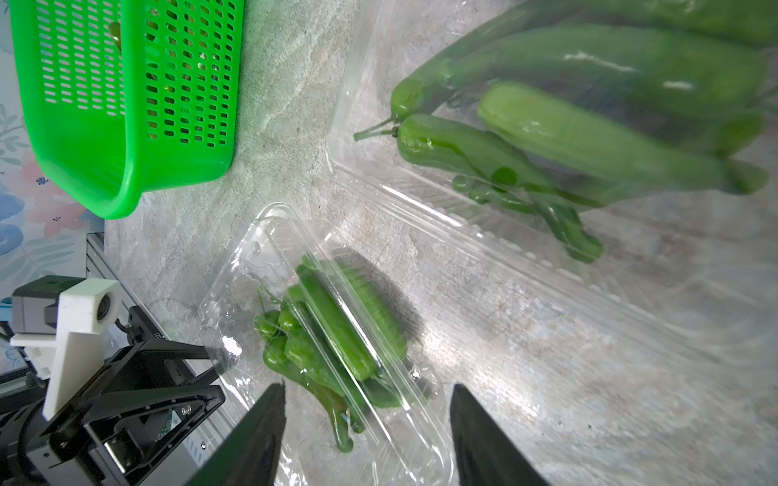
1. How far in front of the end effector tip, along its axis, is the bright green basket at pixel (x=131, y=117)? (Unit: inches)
4.8 inches
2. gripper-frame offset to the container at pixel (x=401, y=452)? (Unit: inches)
0.9 inches right, 5.7 inches down, 2.4 inches forward
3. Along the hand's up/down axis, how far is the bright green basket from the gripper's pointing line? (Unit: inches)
3.0 inches up
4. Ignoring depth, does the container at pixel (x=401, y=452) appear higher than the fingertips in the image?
no
